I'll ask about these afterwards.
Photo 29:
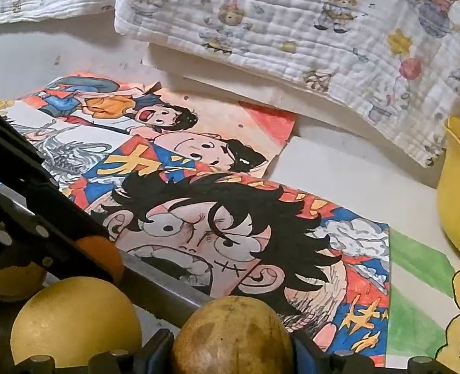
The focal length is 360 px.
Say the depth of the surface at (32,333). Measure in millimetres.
About 105 mm.
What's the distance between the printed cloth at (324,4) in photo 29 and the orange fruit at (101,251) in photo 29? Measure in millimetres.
About 354 mm.
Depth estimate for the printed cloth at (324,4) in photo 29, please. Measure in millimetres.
About 365 mm.
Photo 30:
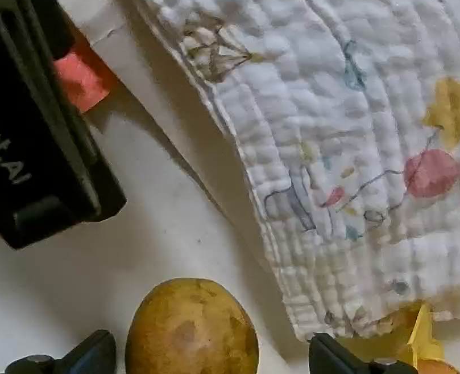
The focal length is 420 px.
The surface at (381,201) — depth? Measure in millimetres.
About 178 mm.
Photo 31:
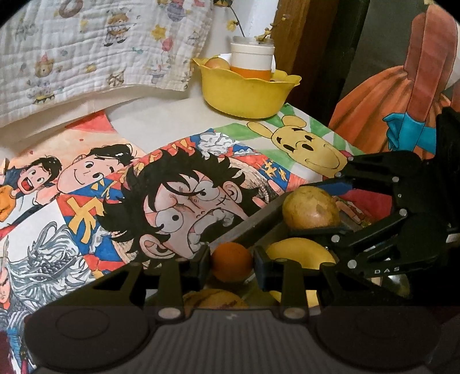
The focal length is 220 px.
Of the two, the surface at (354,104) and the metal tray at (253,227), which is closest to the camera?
The metal tray at (253,227).
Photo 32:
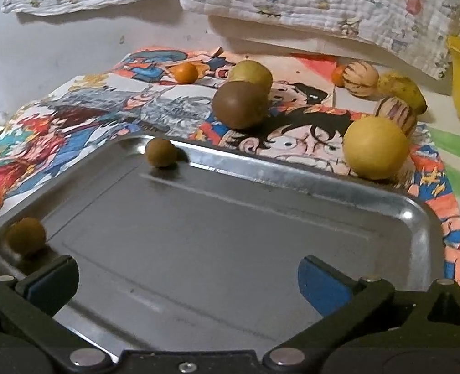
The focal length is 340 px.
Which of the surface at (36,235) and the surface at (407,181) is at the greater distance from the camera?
The surface at (407,181).
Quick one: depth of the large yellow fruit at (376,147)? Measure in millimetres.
About 270 mm.
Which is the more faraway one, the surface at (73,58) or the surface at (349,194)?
The surface at (73,58).
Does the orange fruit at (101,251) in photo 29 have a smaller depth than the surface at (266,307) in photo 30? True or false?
True.
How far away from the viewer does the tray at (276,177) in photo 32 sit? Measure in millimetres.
About 286 mm.
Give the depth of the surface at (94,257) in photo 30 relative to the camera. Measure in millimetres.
About 174 mm.
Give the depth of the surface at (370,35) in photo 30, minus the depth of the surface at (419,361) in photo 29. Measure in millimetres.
81 mm.
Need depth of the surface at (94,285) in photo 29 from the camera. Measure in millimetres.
About 132 mm.
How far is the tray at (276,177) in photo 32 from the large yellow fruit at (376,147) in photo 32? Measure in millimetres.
About 91 mm.
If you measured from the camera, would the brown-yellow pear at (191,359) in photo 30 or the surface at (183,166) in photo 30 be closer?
The brown-yellow pear at (191,359) in photo 30.
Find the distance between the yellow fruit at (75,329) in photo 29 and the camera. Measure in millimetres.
About 112 mm.
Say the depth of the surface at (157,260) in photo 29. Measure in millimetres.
About 221 mm.
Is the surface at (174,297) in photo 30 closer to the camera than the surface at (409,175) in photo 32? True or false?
True.
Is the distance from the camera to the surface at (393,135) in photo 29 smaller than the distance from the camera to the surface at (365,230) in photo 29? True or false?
False.
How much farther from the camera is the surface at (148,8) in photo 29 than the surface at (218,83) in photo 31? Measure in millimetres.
55 mm.
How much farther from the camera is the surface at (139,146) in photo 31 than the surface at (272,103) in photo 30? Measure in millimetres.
112 mm.
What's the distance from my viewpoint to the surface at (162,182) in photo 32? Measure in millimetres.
About 292 mm.
